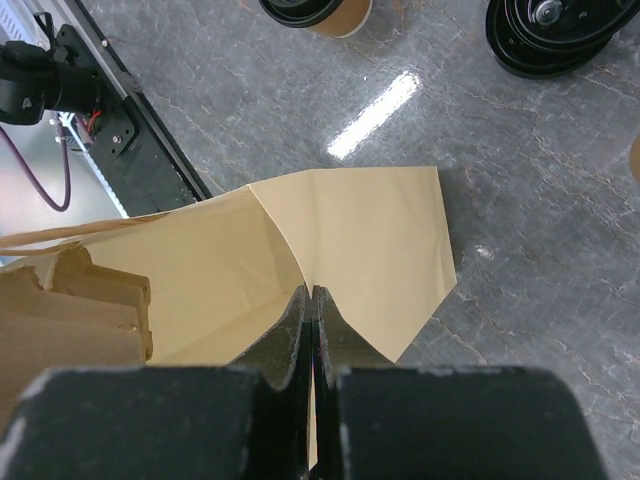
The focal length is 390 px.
Work out how much farther the spot at pixel (362, 28) lies from the camera than the spot at pixel (547, 92) does. Report lengths in centimetres. Leave out the unit. -> 5.6
Work out how far the spot at pixel (376, 338) is from the camera's viewpoint. Report lengths in centimetres. Leave out the unit. -> 19.1
Can you measure the spot at pixel (376, 338) to the spot at pixel (373, 356) (centimetres)? Leave out the unit. -> 11.0
What's the spatial distance between the spot at pixel (172, 144) and the spot at pixel (547, 92) (centimetres)? Leave out the unit. -> 43.0
Please give distance of the spot at pixel (362, 28) from the spot at pixel (140, 151). Report lengths in centimetres. Leave out the unit. -> 33.6
Work out how far the spot at pixel (140, 151) is from the camera's viewpoint. Report lengths in centimetres. Leave out the unit. -> 53.4
If I'm looking through this camera, how far away is the spot at pixel (373, 356) (centimetres)? Leave out the unit. -> 8.4
